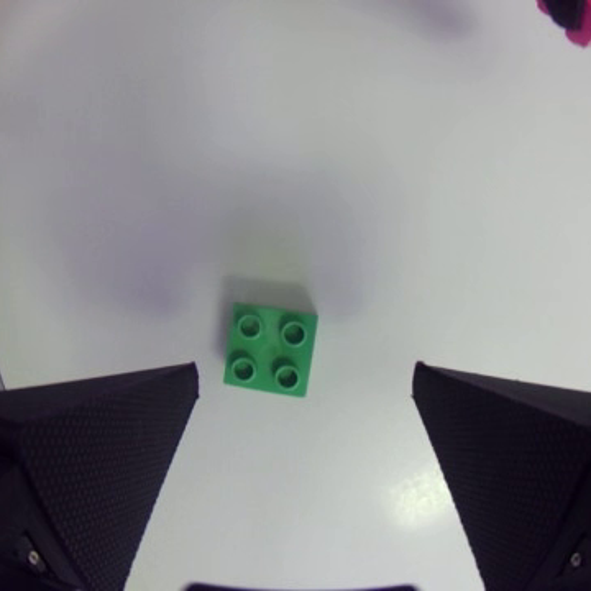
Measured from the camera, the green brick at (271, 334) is 0.134 meters away.
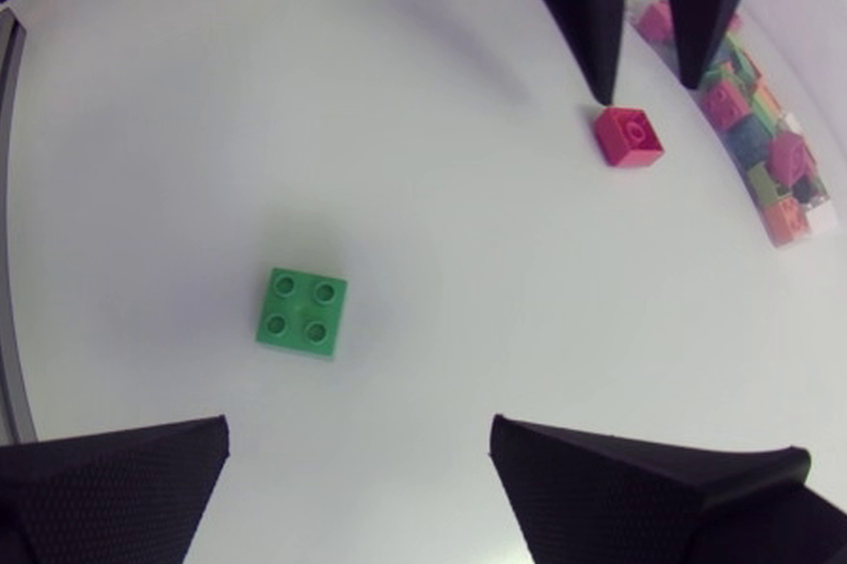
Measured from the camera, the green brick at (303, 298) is 0.170 meters away.
